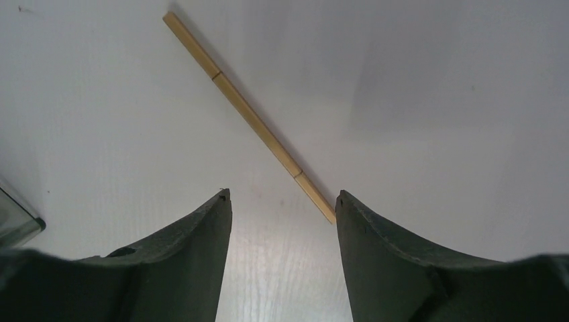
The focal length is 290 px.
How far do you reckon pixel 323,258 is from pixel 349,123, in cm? approx. 9.5 cm
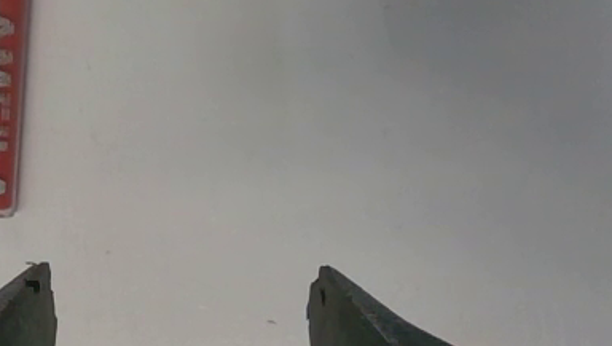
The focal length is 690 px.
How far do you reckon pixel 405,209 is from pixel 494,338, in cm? approx. 4.2 cm
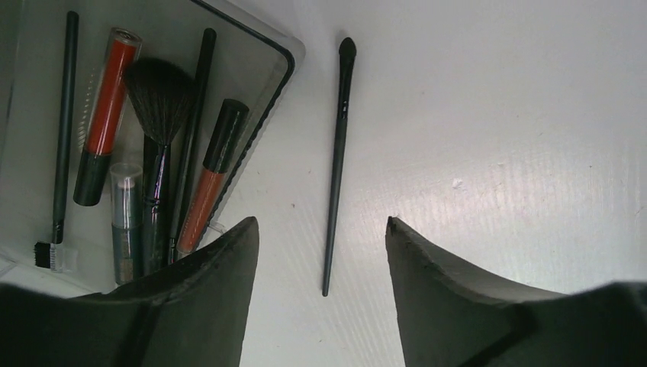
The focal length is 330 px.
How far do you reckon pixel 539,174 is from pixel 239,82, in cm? approx. 16.7 cm
